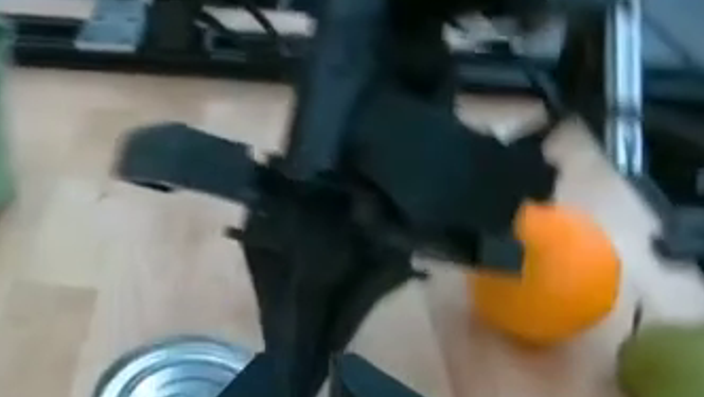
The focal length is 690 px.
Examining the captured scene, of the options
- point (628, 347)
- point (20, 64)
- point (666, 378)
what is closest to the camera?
point (666, 378)

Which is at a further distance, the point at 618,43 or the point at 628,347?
the point at 618,43

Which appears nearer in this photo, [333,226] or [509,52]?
[333,226]

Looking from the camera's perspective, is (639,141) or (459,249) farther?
(639,141)

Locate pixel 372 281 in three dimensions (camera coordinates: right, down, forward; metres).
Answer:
(0.007, 0.034, 0.286)

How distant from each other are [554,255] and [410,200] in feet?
0.44

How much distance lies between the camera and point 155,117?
1.744 ft

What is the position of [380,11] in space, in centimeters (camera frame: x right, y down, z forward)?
(0.9, -6.7, 26.1)

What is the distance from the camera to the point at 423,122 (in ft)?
0.81

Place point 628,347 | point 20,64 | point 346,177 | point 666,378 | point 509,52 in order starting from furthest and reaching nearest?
point 509,52 > point 20,64 > point 628,347 > point 666,378 > point 346,177

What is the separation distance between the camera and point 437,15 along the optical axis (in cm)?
24.9

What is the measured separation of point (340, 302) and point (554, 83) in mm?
437

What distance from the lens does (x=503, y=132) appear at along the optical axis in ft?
1.96

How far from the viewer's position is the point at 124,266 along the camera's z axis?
383 millimetres

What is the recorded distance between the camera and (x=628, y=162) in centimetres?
57.8

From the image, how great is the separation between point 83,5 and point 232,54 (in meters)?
0.18

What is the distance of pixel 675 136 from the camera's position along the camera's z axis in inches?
27.11

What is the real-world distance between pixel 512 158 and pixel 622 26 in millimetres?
405

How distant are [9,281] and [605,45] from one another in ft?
1.62

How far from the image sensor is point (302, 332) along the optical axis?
0.917ft

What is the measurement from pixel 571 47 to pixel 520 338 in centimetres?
34.1

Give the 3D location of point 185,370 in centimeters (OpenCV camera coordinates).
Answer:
(-7.6, 7.9, 30.3)

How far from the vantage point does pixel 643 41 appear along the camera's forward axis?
604mm
